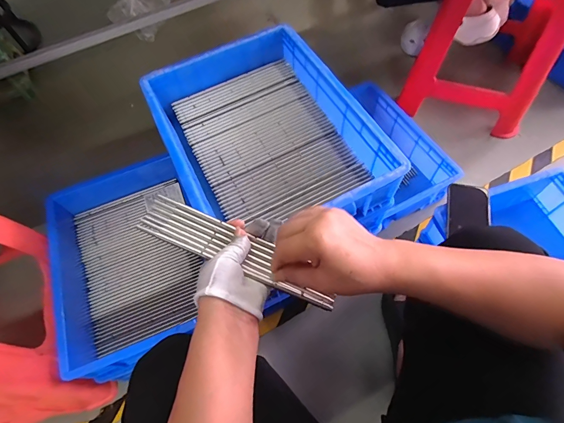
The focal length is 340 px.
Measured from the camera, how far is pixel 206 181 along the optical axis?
59.9cm

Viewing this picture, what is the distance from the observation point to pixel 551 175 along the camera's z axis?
69.0 cm

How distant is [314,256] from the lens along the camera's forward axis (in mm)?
309

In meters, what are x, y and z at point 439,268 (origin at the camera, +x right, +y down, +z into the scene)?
(0.143, 0.052, 0.306)

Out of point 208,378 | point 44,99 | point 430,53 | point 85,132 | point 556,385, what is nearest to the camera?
point 208,378

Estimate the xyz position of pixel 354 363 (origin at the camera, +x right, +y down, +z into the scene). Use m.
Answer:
(0.154, 0.323, 0.716)

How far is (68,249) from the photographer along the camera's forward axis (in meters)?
0.733

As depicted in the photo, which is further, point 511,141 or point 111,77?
point 111,77

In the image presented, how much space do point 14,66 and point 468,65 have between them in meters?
1.487

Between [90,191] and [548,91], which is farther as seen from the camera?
[548,91]

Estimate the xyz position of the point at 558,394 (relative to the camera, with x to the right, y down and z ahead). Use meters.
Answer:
(0.340, 0.224, 0.414)

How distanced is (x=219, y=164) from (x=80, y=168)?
0.676m

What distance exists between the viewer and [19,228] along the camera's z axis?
64.2 cm

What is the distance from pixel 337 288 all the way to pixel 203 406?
15.9cm

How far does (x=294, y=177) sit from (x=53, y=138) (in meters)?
1.375

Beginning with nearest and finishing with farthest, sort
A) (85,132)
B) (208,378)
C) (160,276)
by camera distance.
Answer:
1. (208,378)
2. (160,276)
3. (85,132)

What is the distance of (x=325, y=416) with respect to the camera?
66.3 cm

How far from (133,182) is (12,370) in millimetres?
438

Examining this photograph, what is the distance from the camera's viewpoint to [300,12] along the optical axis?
1.696 metres

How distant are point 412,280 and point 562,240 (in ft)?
2.133

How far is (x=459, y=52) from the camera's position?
3.595ft

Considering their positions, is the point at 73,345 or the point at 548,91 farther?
the point at 548,91

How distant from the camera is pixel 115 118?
164.0 cm
